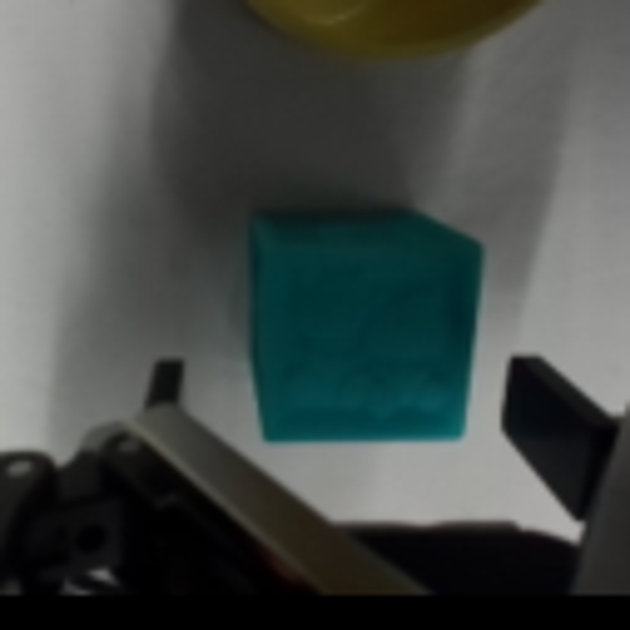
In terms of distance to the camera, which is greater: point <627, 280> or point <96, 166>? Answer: Point <627, 280> sits farther back.
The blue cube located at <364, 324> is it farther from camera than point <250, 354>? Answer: No.
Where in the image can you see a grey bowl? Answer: I don't see the grey bowl anywhere in the frame.
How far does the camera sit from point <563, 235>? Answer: 21.8 centimeters.
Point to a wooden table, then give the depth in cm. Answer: This image doesn't seem to have a wooden table in it.
